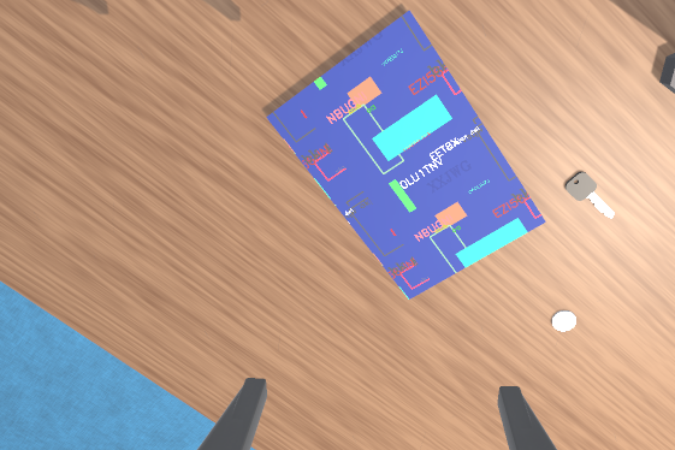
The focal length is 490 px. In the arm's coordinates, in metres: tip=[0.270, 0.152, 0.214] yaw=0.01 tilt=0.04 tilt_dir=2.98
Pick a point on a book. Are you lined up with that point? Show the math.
Book: at (407, 159)
Where the gripper would land: (402, 164)
Offset right in the image ≈ 0.004 m
Offset up in the image ≈ 0.005 m
Image right, in the arm's axes = (cos(yaw), sin(yaw)) = (cos(0.01), sin(0.01)) = (1.000, 0.010)
Image up, in the arm's axes = (-sin(yaw), cos(yaw)) = (-0.010, 1.000)
Move = offset right · image right + offset up · image up = 0.004 · (1.000, 0.010) + 0.005 · (-0.010, 1.000) = (0.004, 0.005) m
Goal = tip + move = (0.270, 0.152) + (0.004, 0.005) = (0.274, 0.157) m
Distance to move = √(0.004² + 0.005²) = 0.006 m
Lined up (within 0.02 m)? 0.006 < 0.02, so yes
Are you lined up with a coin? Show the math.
Coin: at (563, 320)
Where the gripper would land: (402, 164)
Offset right in the image ≈ 0.153 m
Offset up in the image ≈ -0.144 m
Image right, in the arm's axes = (cos(yaw), sin(yaw)) = (cos(0.01), sin(0.01)) = (1.000, 0.010)
Image up, in the arm's axes = (-sin(yaw), cos(yaw)) = (-0.010, 1.000)
Move = offset right · image right + offset up · image up = 0.153 · (1.000, 0.010) + (-0.144) · (-0.010, 1.000) = (0.154, -0.142) m
Goal = tip + move = (0.270, 0.152) + (0.154, -0.142) = (0.424, 0.010) m
Distance to move = √(0.154² + (-0.142)²) = 0.209 m
Lined up (within 0.02 m)? 0.209 ≥ 0.02, so no
